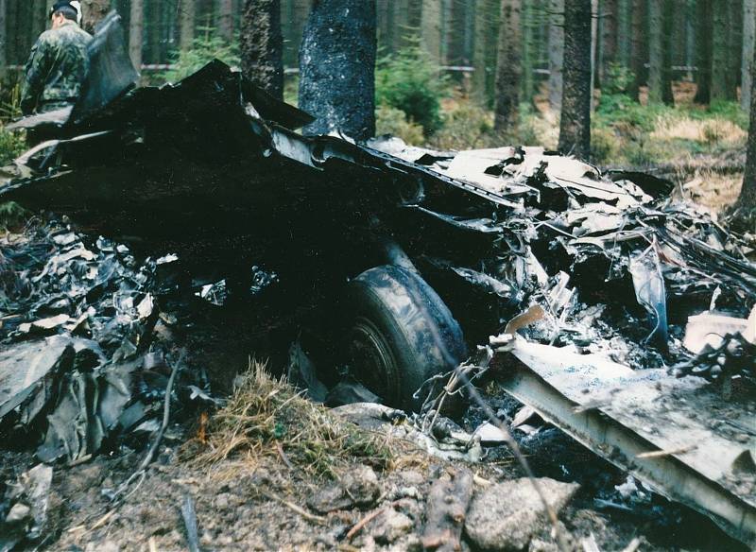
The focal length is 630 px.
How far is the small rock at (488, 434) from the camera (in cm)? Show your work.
Endpoints: (473, 433), (505, 434)
Physical span ≈ 16.4 cm
Span in pixels = √((505 - 473)² + (434 - 433)²) = 32 px
Distance from the camera = focal length · physical span / span in pixels = 630 · 16.4 / 32 = 322.9 cm
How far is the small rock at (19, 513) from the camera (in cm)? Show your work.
Endpoints: (6, 515), (29, 515)
Physical span ≈ 8.9 cm
Span in pixels = 29 - 6 = 23 px
Distance from the camera = focal length · physical span / span in pixels = 630 · 8.9 / 23 = 243.8 cm
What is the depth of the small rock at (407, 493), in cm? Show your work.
Endpoints: (394, 494), (420, 494)
Physical span ≈ 11.0 cm
Span in pixels = 420 - 394 = 26 px
Distance from the camera = focal length · physical span / span in pixels = 630 · 11.0 / 26 = 266.5 cm
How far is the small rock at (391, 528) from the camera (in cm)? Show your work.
Endpoints: (401, 512), (380, 543)
Physical span ≈ 14.7 cm
Span in pixels = √((401 - 380)² + (543 - 512)²) = 37 px
Distance from the camera = focal length · physical span / span in pixels = 630 · 14.7 / 37 = 250.3 cm
